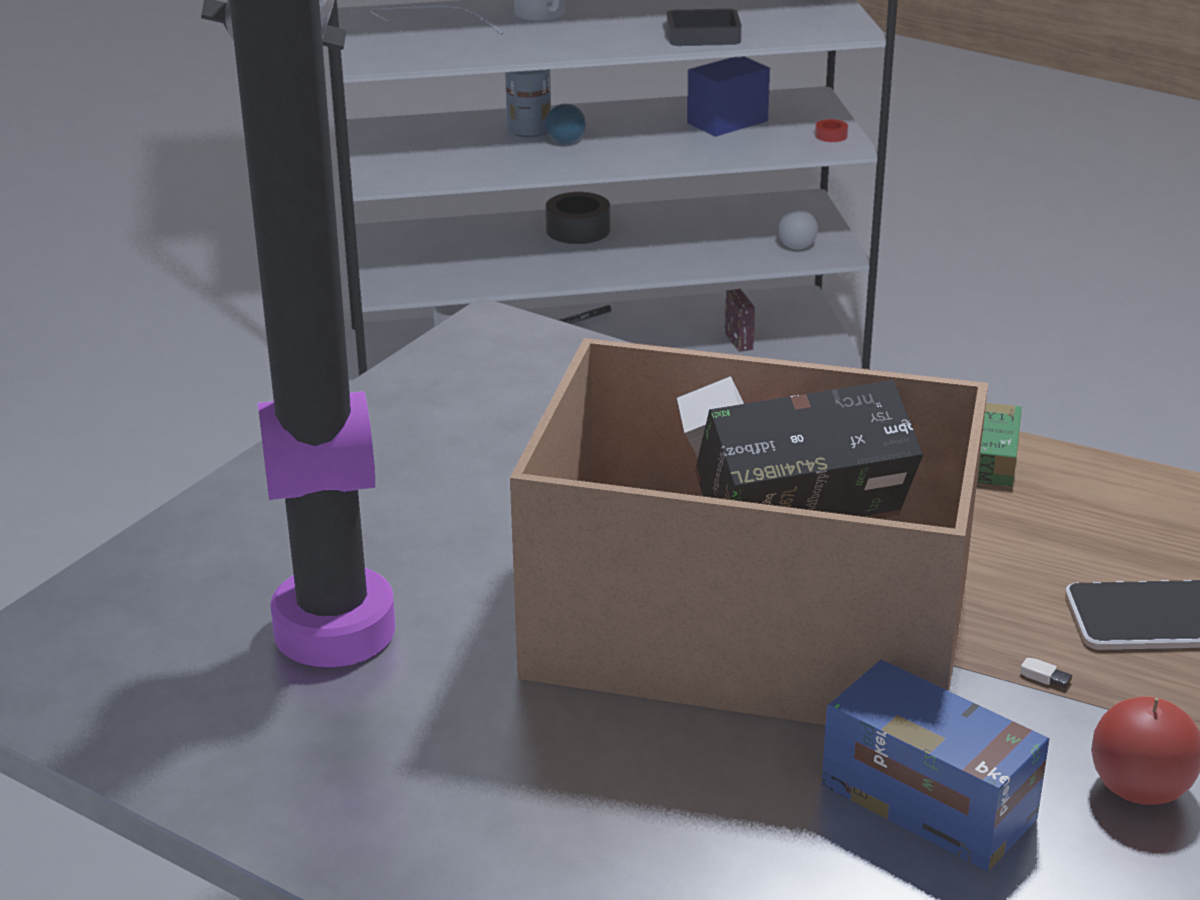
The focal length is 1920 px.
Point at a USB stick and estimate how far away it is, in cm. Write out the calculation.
Position in the image: (1045, 673)
Endpoints: (1021, 665), (1069, 681)
Size in pixels = √((1069 − 1021)² + (681 − 665)²) = 51 px
Actual size ≈ 3.5 cm
Depth = focal length × actual size / size in pixels = 1920 × 3.5 / 51 = 131.8 cm
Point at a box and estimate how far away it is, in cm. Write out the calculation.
Position in the image: (934, 763)
Endpoints: (827, 709), (1038, 814)
Size in pixels = √((1038 − 827)² + (814 − 709)²) = 236 px
Actual size ≈ 15.0 cm
Depth = focal length × actual size / size in pixels = 1920 × 15.0 / 236 = 122.0 cm
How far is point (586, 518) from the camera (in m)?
1.28
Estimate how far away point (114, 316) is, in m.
3.52
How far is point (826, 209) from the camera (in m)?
3.41
